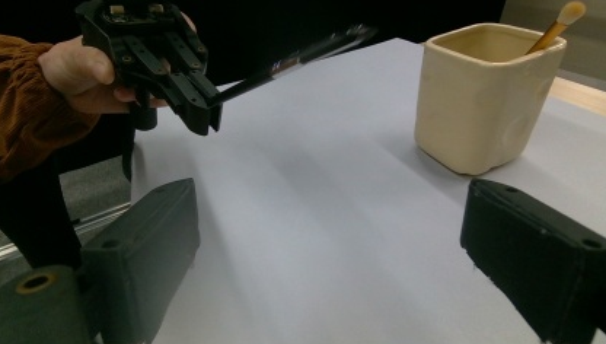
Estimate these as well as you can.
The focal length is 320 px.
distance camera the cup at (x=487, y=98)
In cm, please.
23.9

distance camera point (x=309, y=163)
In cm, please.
34.0

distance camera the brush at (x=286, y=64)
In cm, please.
13.5

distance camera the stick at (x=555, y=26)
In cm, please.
22.0

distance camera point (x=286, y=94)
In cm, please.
48.2

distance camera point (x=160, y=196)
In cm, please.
8.2

